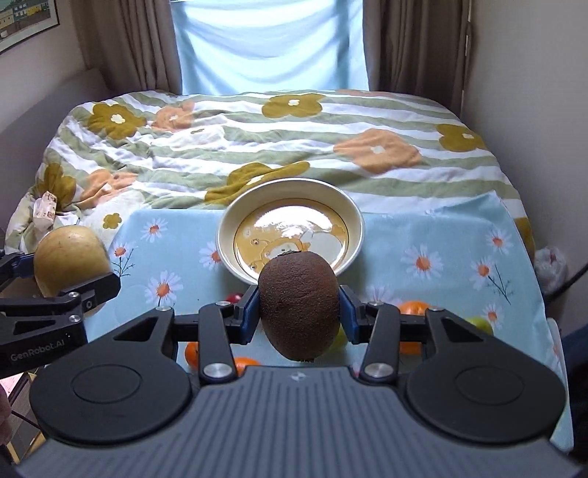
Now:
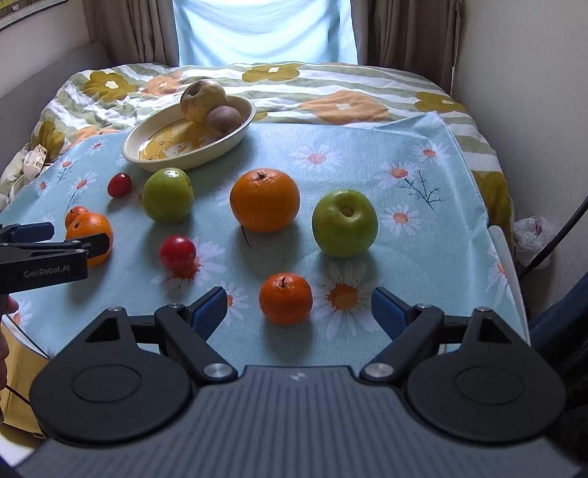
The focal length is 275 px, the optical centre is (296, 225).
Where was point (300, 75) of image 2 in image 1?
[324, 110]
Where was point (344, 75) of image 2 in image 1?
[366, 108]
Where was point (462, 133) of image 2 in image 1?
[490, 178]
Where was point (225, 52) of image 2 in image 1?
[232, 77]
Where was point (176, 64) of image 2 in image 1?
[181, 91]
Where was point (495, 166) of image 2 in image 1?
[521, 212]
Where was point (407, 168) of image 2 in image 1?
[487, 263]
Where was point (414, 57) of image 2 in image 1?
[425, 80]
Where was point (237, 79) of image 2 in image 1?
[258, 114]
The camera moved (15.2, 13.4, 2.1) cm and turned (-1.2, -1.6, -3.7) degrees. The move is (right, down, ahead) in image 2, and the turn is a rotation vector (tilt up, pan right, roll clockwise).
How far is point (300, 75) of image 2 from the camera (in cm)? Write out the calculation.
Same point in image 1: (324, 110)
Lens distortion: too large to triangulate
Depth: about 100.2 cm
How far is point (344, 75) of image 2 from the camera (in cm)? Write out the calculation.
Same point in image 1: (366, 108)
Lens distortion: too large to triangulate
Depth: about 100.5 cm
